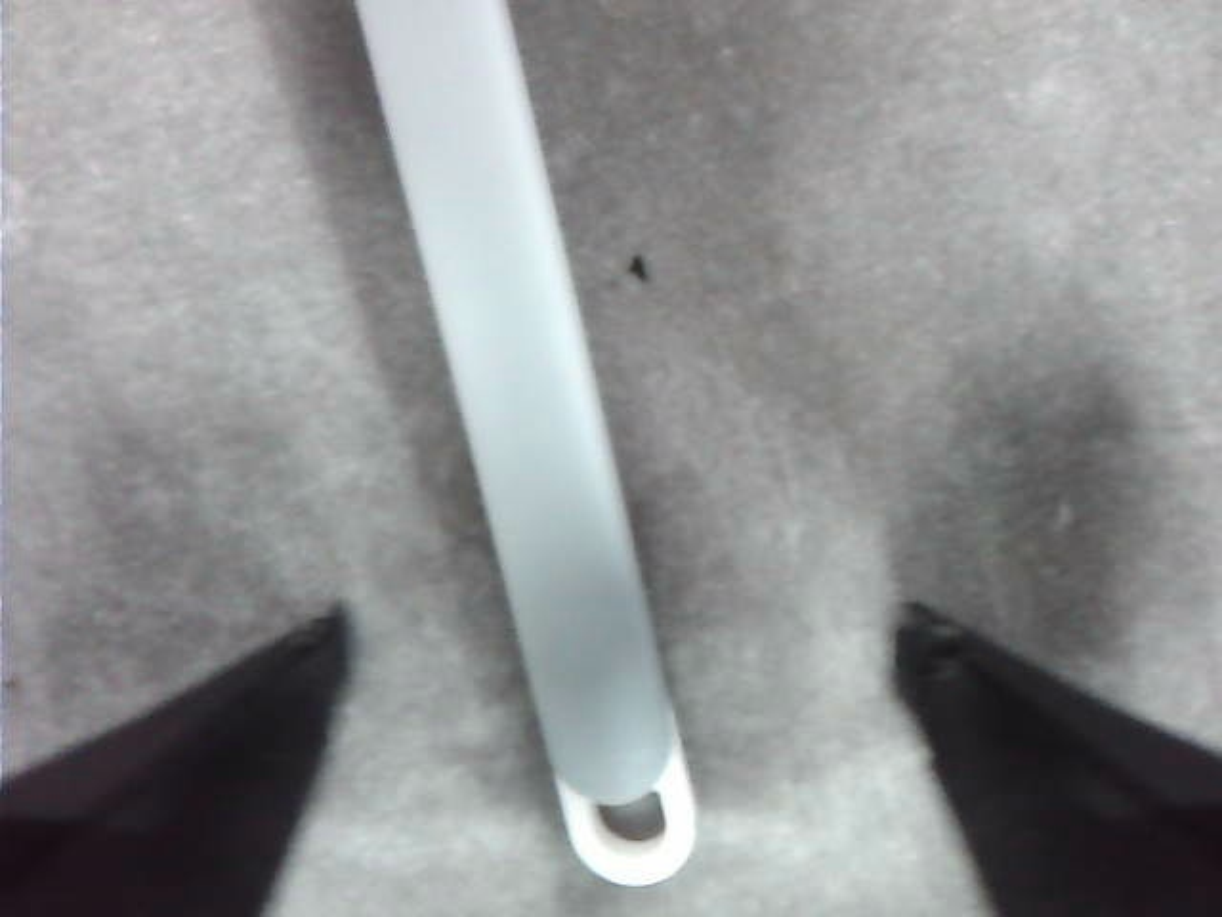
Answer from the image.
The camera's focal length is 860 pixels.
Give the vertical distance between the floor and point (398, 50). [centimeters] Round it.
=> 2 cm
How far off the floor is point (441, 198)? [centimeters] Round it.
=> 2 cm
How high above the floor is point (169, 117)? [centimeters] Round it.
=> 0 cm
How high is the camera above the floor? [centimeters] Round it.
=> 14 cm
